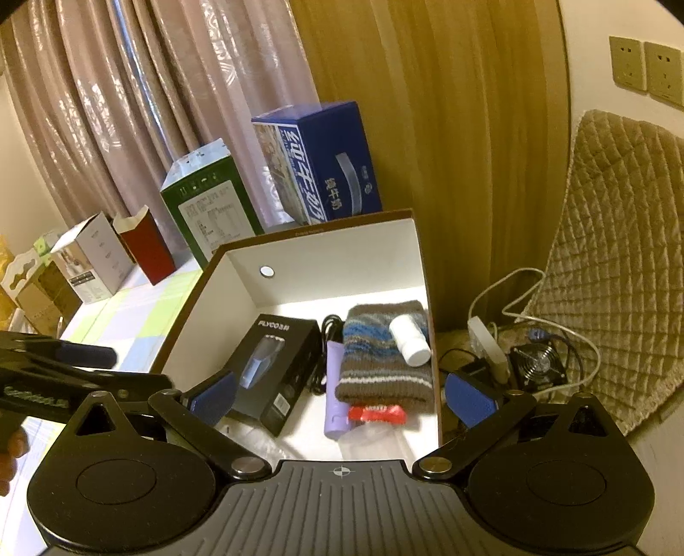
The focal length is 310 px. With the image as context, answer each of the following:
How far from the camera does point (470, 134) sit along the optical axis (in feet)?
1.683

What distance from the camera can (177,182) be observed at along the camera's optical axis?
0.416 m

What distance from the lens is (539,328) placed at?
641 mm

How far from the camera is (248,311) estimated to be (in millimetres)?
438

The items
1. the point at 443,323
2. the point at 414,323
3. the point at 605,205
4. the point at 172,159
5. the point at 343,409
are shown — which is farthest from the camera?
the point at 172,159

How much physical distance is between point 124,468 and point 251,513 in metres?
0.029

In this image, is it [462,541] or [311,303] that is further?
[311,303]

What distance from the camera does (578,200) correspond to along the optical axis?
445 millimetres

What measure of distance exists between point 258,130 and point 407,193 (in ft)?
1.029

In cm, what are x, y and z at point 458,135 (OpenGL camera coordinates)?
(22.0, 30.0, -51.7)

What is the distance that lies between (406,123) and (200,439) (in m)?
0.579

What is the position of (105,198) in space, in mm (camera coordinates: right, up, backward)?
(-1296, 539, -1349)

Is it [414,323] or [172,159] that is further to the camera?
[172,159]

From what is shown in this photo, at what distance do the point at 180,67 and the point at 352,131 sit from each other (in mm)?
1221

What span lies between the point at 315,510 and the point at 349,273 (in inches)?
14.23

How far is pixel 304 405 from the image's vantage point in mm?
326

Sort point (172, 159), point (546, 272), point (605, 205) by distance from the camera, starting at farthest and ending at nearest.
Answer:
point (172, 159) > point (546, 272) > point (605, 205)

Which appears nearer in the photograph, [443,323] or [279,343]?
[279,343]

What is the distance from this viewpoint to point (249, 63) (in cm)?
103.5

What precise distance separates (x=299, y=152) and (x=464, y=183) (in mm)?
352

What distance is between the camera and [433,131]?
1.684ft

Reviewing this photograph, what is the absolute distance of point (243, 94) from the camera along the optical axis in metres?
1.097

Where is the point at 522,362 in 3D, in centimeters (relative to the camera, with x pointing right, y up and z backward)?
(38.7, -14.0, -59.7)
